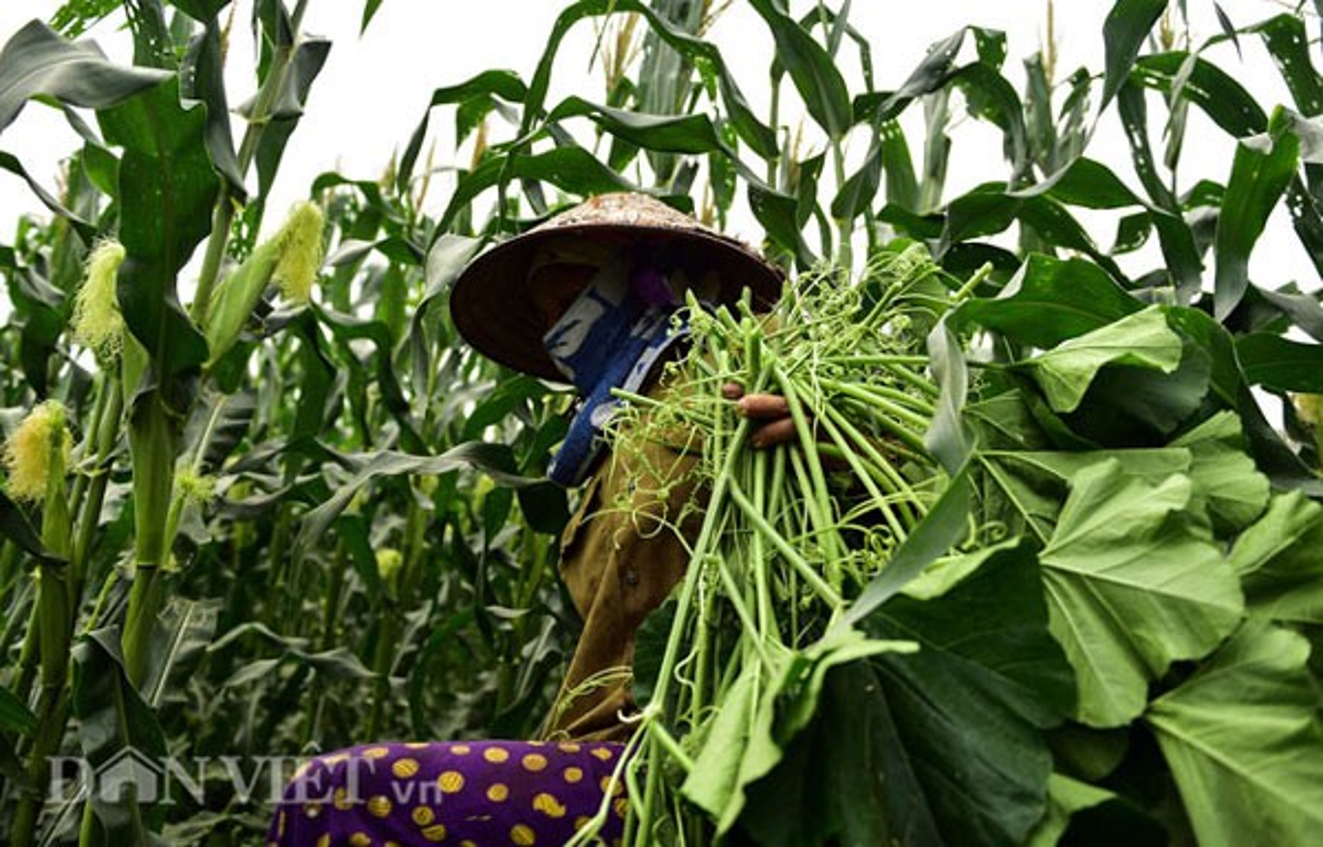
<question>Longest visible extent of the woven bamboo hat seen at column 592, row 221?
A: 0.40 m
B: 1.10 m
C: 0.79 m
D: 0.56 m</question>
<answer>A: 0.40 m</answer>
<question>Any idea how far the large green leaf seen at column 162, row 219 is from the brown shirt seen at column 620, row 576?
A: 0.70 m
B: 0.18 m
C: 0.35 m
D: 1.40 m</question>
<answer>A: 0.70 m</answer>
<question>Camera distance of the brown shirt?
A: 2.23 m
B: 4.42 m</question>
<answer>A: 2.23 m</answer>
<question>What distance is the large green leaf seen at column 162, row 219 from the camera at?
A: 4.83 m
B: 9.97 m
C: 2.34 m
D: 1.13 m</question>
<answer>C: 2.34 m</answer>
